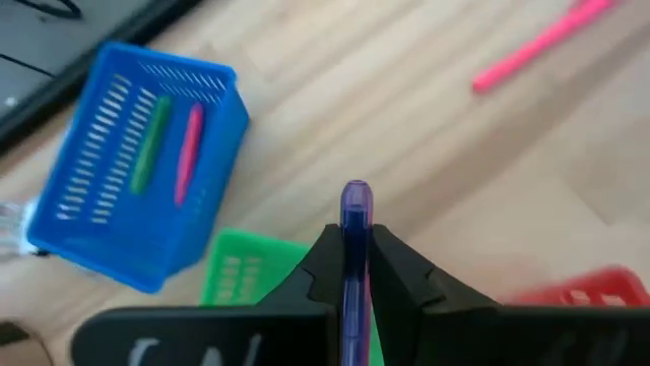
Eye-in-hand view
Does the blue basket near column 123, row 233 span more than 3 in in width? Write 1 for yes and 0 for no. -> 1
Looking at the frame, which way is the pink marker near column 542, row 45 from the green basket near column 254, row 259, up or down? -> up
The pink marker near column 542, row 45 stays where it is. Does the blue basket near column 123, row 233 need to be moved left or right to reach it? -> right
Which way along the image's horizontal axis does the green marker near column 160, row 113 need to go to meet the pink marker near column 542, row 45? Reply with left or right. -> right
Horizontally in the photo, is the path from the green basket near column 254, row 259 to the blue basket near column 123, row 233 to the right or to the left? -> left
